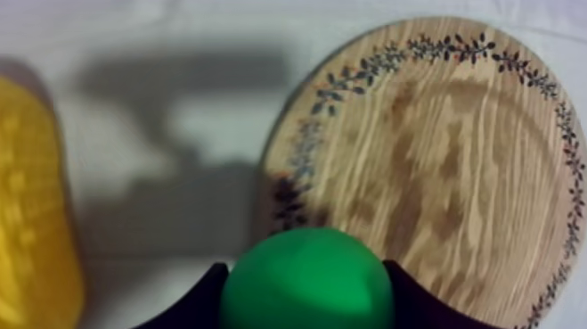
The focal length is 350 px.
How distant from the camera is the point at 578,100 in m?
0.257

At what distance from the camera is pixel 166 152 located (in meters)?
0.237

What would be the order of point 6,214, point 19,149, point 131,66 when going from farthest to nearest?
point 131,66 > point 19,149 > point 6,214

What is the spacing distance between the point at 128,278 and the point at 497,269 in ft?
1.039

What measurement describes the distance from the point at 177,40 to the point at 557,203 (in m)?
0.356

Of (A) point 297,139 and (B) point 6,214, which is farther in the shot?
(A) point 297,139

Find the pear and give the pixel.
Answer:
[305, 283]

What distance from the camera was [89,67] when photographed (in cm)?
22.3

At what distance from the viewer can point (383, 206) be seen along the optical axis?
0.811ft

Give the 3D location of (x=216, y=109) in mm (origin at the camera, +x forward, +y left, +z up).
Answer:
(237, 54, 39)

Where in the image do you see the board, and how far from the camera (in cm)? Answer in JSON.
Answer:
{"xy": [436, 167], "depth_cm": 24.6}

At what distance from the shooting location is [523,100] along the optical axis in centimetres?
24.2

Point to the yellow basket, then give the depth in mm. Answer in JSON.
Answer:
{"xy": [30, 219], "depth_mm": 165}

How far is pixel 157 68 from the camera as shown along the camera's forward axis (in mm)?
229

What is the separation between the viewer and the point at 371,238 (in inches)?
9.81

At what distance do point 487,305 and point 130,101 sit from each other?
34.7 centimetres

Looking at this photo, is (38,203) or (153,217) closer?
(38,203)

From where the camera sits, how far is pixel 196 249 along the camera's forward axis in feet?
0.811

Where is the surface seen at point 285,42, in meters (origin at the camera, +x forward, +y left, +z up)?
(0.234, 0.006, 0.086)

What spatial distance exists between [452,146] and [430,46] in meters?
0.078
